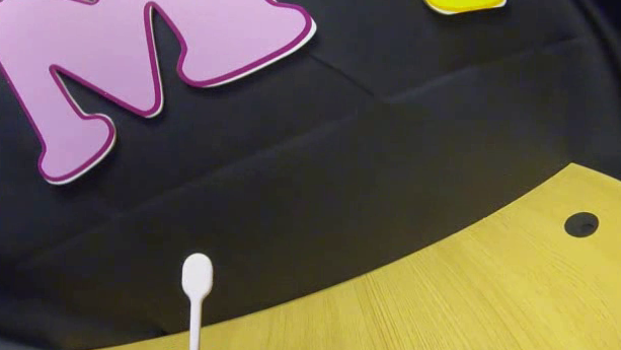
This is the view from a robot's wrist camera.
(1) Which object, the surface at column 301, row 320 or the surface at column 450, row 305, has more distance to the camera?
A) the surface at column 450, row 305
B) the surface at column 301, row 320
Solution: B
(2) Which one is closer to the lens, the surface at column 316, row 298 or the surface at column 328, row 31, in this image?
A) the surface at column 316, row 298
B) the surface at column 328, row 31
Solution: B
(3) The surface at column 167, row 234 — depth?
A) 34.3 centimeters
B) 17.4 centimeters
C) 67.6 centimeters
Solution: A
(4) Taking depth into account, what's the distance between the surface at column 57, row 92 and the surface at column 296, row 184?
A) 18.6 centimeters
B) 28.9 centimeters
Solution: B
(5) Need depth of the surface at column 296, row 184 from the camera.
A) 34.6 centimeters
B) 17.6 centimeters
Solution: A
